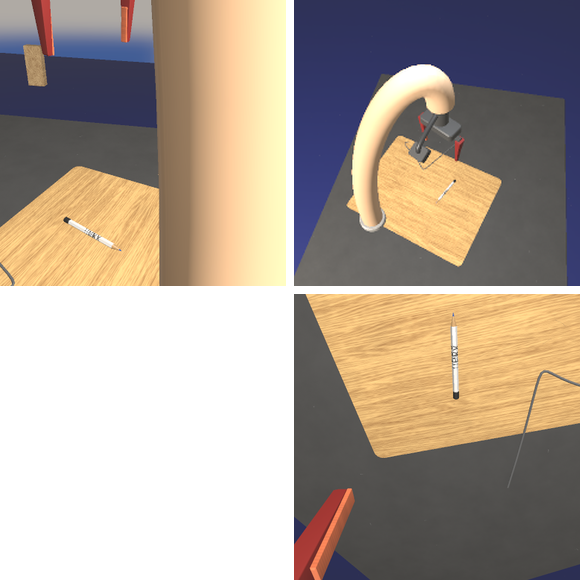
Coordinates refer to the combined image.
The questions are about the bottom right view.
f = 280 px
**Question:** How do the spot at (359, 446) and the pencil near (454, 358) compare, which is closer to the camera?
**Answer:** the pencil near (454, 358)

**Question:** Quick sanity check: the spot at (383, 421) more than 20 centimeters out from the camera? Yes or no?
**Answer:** yes

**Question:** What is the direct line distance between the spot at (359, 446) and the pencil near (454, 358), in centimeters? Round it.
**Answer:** 22 centimeters

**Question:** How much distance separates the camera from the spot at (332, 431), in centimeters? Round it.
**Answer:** 46 centimeters

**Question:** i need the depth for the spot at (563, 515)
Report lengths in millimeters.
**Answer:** 544 millimeters

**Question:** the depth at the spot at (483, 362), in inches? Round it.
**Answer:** 15 inches

